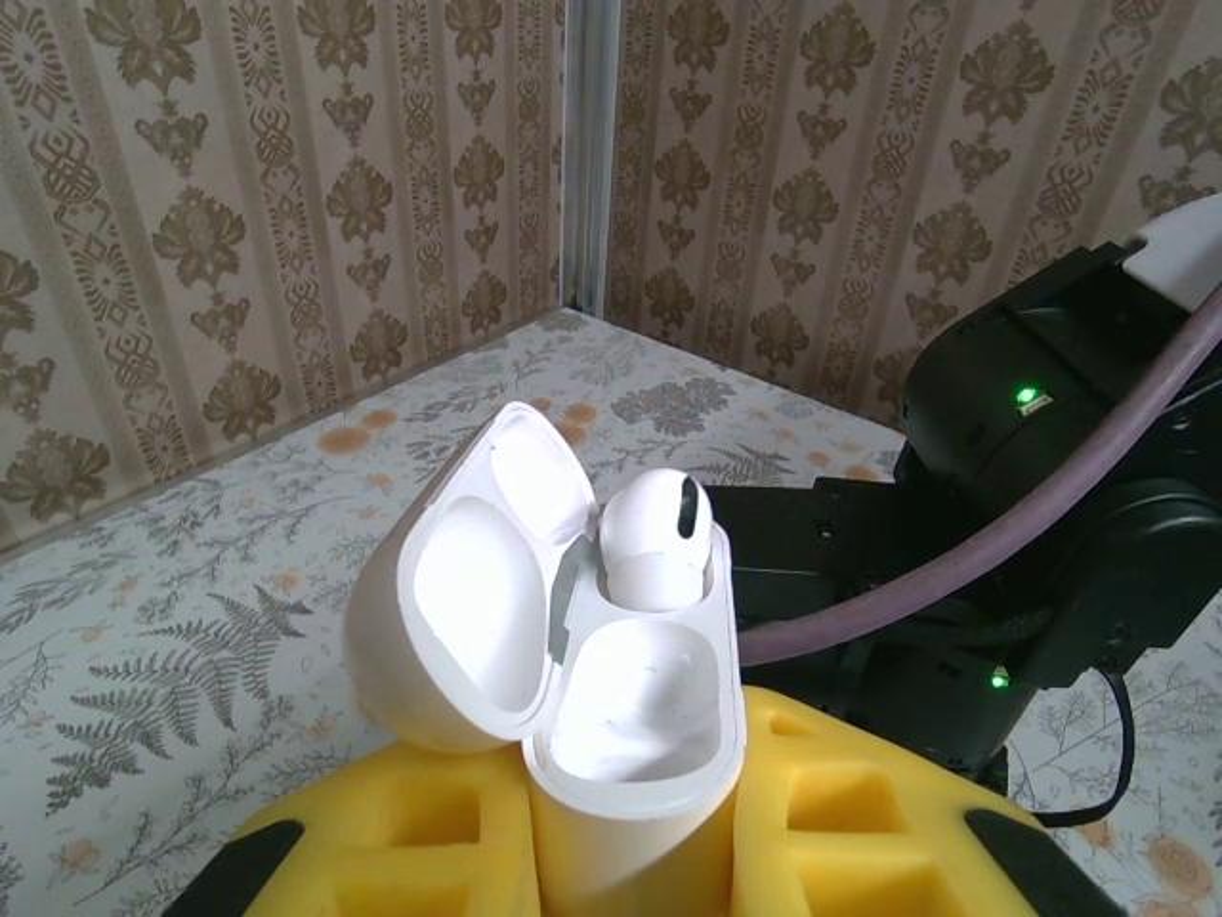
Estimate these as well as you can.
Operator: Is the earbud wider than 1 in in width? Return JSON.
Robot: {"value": false}
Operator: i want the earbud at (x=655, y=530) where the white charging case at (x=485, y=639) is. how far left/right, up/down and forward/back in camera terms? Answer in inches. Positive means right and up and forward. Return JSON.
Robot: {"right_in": -0.7, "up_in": -0.3, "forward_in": -0.9}
